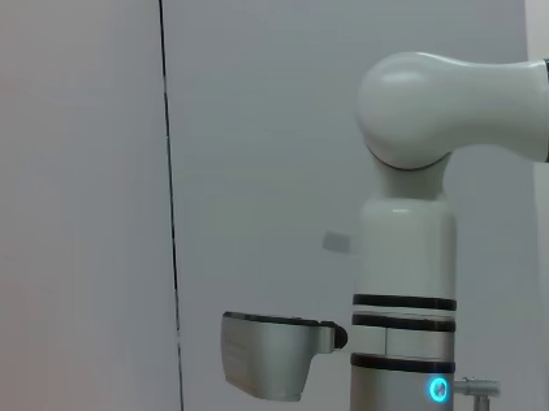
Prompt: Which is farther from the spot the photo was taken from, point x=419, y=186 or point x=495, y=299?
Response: Checking point x=419, y=186 against point x=495, y=299, the farther from the camera turns out to be point x=495, y=299.

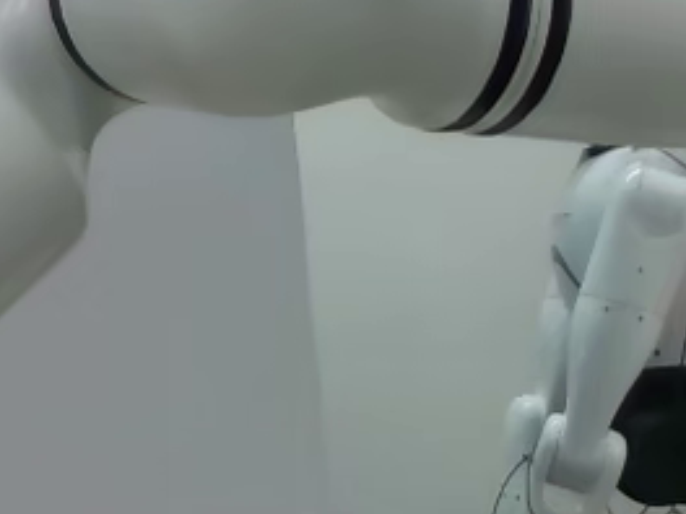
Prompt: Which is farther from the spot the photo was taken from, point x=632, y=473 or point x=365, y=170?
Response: Checking point x=632, y=473 against point x=365, y=170, the farther from the camera turns out to be point x=365, y=170.

